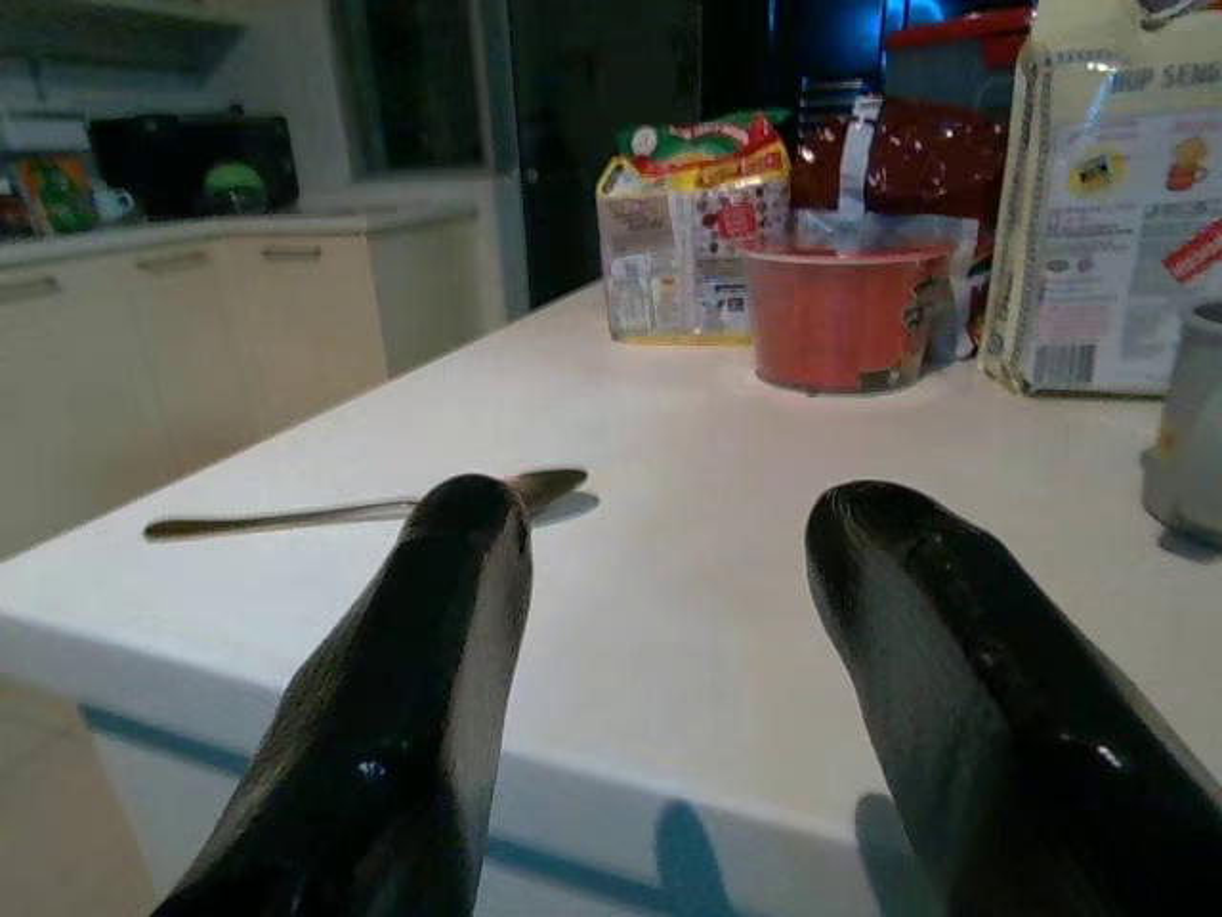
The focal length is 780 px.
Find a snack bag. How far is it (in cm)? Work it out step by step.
Pixel: (690, 191)
Endpoints: (600, 228), (783, 228)
Span in the image = 783 − 600 = 183 px
Physical span ≈ 13.3 cm
Depth = focal length × physical span ÷ span in the image = 780 × 13.3 ÷ 183 = 56.7 cm
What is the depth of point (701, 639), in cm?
23.8
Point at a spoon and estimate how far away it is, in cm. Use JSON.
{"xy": [545, 486], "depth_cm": 32.7}
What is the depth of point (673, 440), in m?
0.40
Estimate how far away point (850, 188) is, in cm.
51.0
